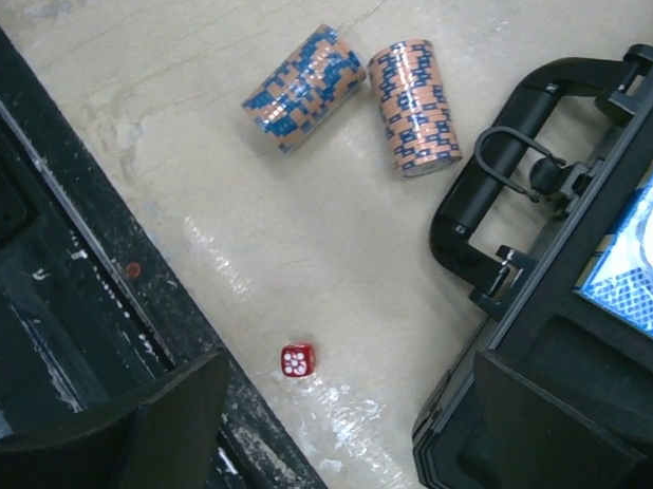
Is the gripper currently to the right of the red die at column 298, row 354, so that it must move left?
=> yes
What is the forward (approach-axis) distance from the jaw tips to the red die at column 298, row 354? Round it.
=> 3 in
